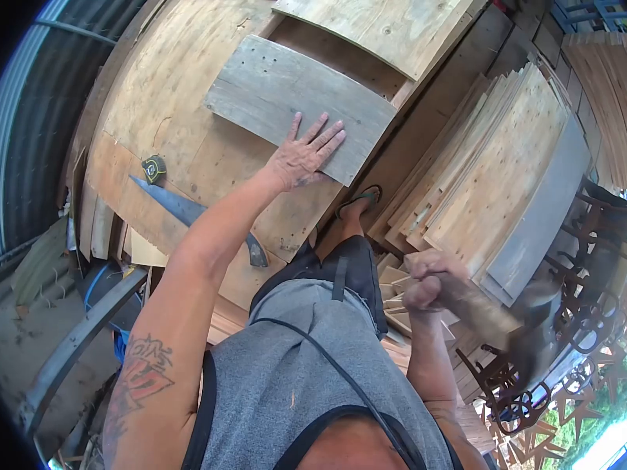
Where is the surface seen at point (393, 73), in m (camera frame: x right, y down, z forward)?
(0.185, -0.397, 0.468)

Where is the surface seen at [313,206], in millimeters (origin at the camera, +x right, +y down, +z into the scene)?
(0, -70, 589)

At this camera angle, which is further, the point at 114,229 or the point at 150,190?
the point at 114,229

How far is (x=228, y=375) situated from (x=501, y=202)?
1202mm

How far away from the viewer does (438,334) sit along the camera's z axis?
322 mm

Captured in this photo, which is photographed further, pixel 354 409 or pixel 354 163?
pixel 354 163

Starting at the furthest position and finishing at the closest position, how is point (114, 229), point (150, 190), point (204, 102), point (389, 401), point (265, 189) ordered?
1. point (114, 229)
2. point (150, 190)
3. point (204, 102)
4. point (265, 189)
5. point (389, 401)

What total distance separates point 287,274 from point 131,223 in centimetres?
52.8

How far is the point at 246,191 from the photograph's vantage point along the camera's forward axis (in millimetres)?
374

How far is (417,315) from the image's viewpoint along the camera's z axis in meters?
0.325

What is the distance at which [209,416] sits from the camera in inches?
5.45

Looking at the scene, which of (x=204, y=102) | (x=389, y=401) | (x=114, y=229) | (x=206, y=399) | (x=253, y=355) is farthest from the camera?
(x=114, y=229)

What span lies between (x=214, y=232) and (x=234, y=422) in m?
0.223

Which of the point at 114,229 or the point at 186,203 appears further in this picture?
the point at 114,229

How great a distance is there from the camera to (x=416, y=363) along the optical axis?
0.348 m

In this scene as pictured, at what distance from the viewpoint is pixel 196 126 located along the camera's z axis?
1.719 ft

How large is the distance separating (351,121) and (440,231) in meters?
0.685

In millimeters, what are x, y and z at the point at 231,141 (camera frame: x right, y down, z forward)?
(-204, -229, 538)

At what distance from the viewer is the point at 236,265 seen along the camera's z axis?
623 millimetres

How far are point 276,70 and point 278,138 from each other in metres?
0.160

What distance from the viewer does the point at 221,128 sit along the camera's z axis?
1.731ft

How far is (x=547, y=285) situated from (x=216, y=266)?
2427 mm

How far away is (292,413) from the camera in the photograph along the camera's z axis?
167 mm
